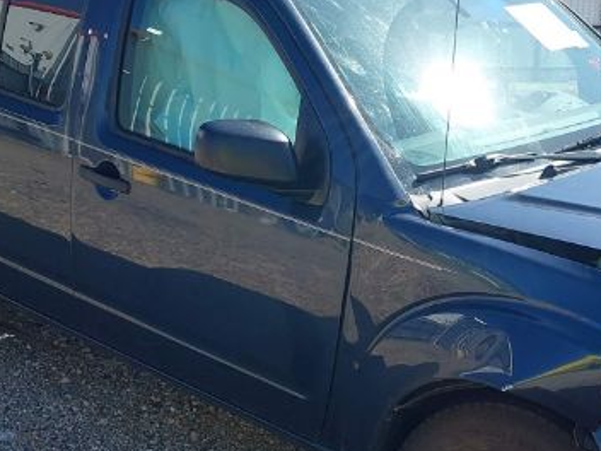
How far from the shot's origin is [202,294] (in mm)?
3898

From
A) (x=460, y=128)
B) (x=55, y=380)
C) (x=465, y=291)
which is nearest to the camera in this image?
(x=465, y=291)

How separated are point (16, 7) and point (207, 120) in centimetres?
127

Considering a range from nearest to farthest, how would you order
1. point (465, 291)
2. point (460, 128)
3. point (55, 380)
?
point (465, 291) → point (460, 128) → point (55, 380)

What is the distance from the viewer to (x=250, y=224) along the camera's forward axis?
3688mm

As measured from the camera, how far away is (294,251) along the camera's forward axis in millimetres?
3577

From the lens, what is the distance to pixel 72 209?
433 cm

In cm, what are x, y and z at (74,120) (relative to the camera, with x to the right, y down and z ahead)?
(-84, -38, 430)

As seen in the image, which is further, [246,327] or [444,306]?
[246,327]

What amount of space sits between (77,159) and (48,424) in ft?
4.10

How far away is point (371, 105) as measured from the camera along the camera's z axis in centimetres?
358

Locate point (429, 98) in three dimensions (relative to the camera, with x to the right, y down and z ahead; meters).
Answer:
(0.43, -0.42, 3.75)

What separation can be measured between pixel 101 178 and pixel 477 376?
175cm

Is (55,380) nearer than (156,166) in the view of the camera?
No

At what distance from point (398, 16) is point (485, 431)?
5.17 feet

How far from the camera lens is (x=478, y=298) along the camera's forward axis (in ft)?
10.2

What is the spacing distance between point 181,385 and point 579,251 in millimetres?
1683

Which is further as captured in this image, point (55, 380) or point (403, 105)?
point (55, 380)

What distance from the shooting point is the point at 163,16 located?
163 inches

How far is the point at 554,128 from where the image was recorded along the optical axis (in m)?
3.96

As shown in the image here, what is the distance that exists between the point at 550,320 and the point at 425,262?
17.4 inches

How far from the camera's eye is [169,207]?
3944 mm

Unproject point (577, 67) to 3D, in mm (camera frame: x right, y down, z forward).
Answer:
(1080, -613, 4415)
